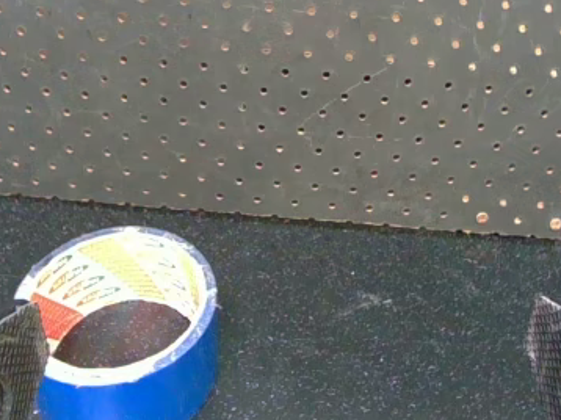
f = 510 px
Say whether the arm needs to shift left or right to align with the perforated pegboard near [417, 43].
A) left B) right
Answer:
B
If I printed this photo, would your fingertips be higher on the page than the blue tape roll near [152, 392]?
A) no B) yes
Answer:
B
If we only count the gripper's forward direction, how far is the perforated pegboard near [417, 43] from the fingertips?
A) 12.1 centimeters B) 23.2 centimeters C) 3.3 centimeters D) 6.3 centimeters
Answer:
B
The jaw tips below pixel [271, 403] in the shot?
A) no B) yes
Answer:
A
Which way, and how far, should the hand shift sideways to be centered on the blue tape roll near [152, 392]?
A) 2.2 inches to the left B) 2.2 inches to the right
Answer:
A
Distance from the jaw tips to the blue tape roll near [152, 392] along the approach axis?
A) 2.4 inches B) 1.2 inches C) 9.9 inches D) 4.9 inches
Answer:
A
